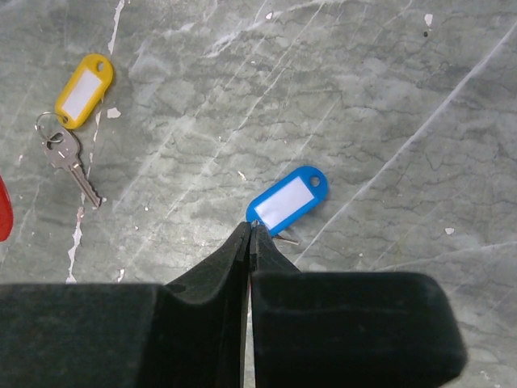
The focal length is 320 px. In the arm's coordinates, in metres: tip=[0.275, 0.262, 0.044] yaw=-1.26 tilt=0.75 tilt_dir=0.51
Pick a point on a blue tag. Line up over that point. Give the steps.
Blue tag: pixel (292, 197)
Where the gripper would land: (267, 215)
Offset right in the picture ≈ 0.013 m
Offset up in the picture ≈ 0.011 m
Picture right, in the arm's axes = (cos(yaw), sin(yaw)) = (cos(-1.26), sin(-1.26)) = (0.306, -0.952)
Picture up, in the arm's axes = (-sin(yaw), cos(yaw)) = (0.952, 0.306)
Move = offset right · picture right + offset up · picture up = 0.013 · (0.306, -0.952) + 0.011 · (0.952, 0.306) = (0.014, -0.009) m
Goal = tip + move = (0.275, 0.262) + (0.014, -0.009) = (0.289, 0.253) m
Distance to move = √(0.014² + (-0.009)²) = 0.017 m
Already lined up (within 0.02 m)? 0.017 < 0.02, so yes
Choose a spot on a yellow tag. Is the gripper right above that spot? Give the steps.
Yellow tag: pixel (90, 80)
Where the gripper would land: (267, 215)
Offset right in the picture ≈ -0.105 m
Offset up in the picture ≈ 0.076 m
Picture right, in the arm's axes = (cos(yaw), sin(yaw)) = (cos(-1.26), sin(-1.26)) = (0.306, -0.952)
Picture up, in the arm's axes = (-sin(yaw), cos(yaw)) = (0.952, 0.306)
Move = offset right · picture right + offset up · picture up = -0.105 · (0.306, -0.952) + 0.076 · (0.952, 0.306) = (0.040, 0.123) m
Goal = tip + move = (0.275, 0.262) + (0.040, 0.123) = (0.315, 0.385) m
Distance to move = √(0.040² + 0.123²) = 0.129 m
Lined up (within 0.02 m)? 0.129 ≥ 0.02, so no
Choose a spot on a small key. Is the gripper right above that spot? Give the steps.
Small key: pixel (61, 153)
Where the gripper would land: (267, 215)
Offset right in the picture ≈ -0.130 m
Offset up in the picture ≈ 0.032 m
Picture right, in the arm's axes = (cos(yaw), sin(yaw)) = (cos(-1.26), sin(-1.26)) = (0.306, -0.952)
Picture up, in the arm's axes = (-sin(yaw), cos(yaw)) = (0.952, 0.306)
Move = offset right · picture right + offset up · picture up = -0.130 · (0.306, -0.952) + 0.032 · (0.952, 0.306) = (-0.009, 0.134) m
Goal = tip + move = (0.275, 0.262) + (-0.009, 0.134) = (0.266, 0.396) m
Distance to move = √((-0.009)² + 0.134²) = 0.134 m
Lined up (within 0.02 m)? 0.134 ≥ 0.02, so no
